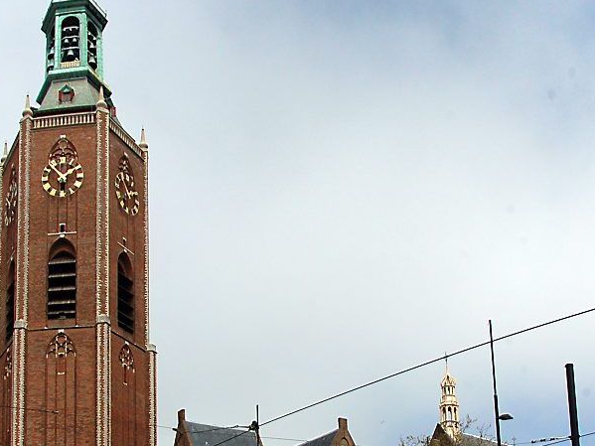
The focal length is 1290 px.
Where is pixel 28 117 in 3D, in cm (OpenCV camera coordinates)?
(-1568, -613, 7467)

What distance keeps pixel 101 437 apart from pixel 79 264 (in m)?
9.79

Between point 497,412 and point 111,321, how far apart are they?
35.5 metres

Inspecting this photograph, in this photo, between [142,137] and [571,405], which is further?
[142,137]

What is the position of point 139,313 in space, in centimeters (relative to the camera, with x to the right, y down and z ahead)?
(-924, 529, 7512)

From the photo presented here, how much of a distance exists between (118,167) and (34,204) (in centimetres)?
551

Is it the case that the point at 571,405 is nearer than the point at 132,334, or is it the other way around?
the point at 571,405

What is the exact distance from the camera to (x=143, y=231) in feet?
253

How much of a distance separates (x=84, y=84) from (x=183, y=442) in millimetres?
22909

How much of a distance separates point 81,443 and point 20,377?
5.09 metres

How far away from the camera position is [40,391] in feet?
229

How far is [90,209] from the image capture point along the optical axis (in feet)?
238

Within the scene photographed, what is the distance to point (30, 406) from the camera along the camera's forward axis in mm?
69642

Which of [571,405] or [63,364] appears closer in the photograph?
[571,405]

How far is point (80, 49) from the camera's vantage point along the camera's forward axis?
7954 centimetres

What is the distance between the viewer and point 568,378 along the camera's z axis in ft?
109

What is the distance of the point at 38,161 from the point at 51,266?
6464mm

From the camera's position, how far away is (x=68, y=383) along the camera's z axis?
69.8m

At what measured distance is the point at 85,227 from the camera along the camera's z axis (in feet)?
237

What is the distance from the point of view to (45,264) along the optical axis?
236 ft

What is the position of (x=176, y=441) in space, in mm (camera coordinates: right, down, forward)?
(-6695, 12073, 70994)
